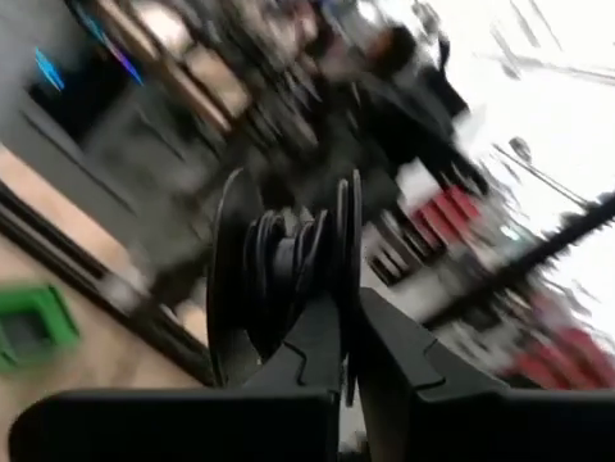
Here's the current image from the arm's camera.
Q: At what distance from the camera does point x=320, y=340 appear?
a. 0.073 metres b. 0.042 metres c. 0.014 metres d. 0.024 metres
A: a.
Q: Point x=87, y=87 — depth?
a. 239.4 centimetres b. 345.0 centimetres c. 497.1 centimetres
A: a.
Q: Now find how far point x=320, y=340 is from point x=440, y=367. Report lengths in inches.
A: 0.8 inches
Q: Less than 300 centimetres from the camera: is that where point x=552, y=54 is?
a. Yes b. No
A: b.
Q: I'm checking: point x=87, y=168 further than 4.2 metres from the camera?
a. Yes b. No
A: b.
